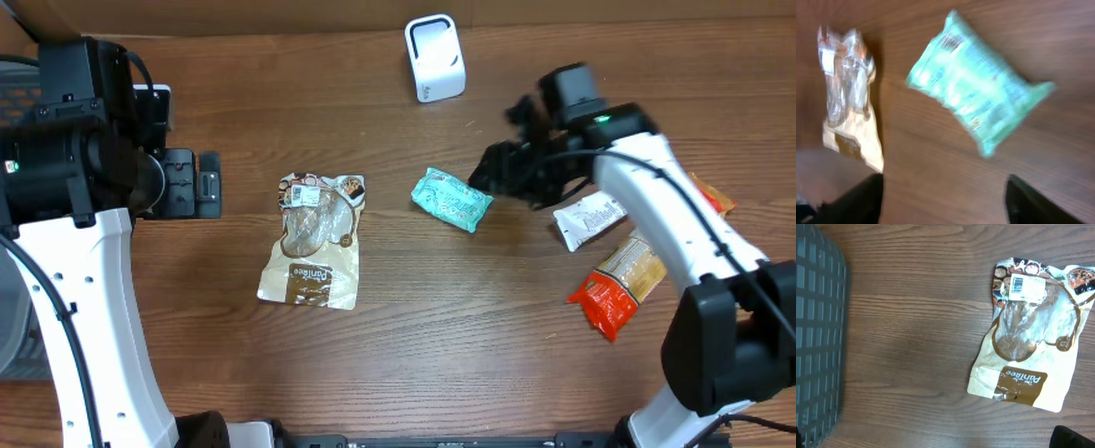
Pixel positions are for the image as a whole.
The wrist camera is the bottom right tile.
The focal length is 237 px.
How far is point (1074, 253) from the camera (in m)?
0.366
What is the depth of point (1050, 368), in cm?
36.9
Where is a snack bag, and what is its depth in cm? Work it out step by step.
Position in the image: (1035, 333)
Edge pixels: (1018, 403), (1050, 265)
Size in pixels = √((1050 − 1018)² + (403 − 265)²) = 142 px
Physical size ≈ 22.2 cm
Distance = focal length × physical size ÷ size in pixels = 237 × 22.2 ÷ 142 = 37.1 cm
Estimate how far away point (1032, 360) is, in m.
0.369
